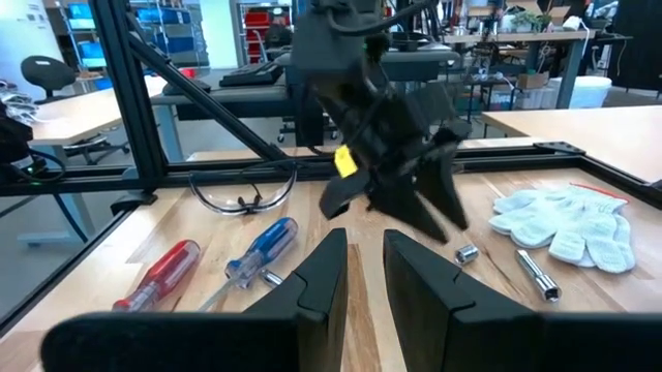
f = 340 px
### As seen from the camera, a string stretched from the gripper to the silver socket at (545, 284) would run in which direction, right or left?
Right

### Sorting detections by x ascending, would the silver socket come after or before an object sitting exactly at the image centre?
After

